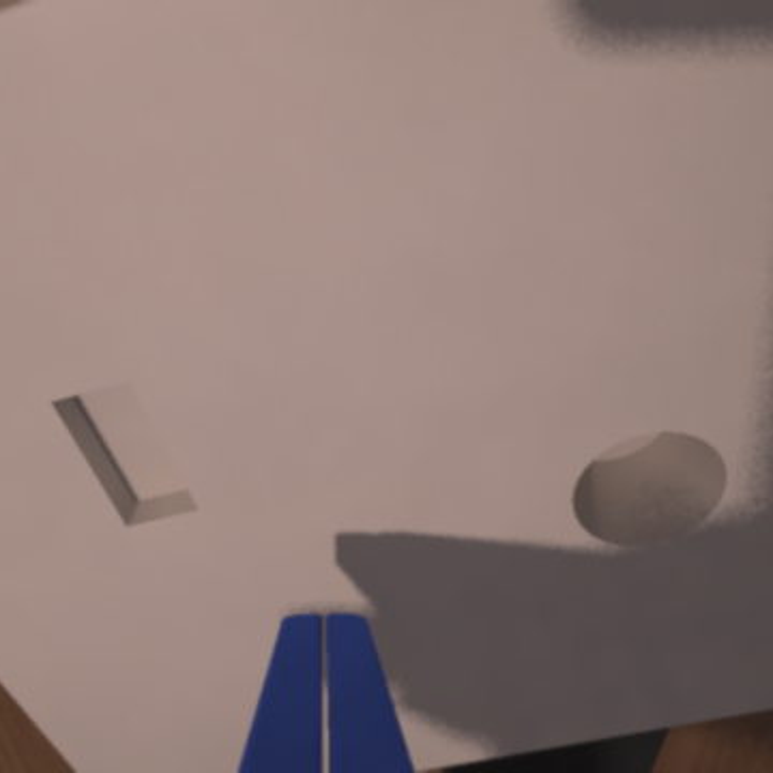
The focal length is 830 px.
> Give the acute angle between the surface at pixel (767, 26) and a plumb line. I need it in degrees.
90
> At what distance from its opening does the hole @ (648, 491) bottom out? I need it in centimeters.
2.6
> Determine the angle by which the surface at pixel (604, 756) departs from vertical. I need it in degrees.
90
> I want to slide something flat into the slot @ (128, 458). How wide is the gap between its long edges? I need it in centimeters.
1.4
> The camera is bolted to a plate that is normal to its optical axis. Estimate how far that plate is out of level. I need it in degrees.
34
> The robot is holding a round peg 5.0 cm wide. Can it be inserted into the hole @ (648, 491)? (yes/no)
No.
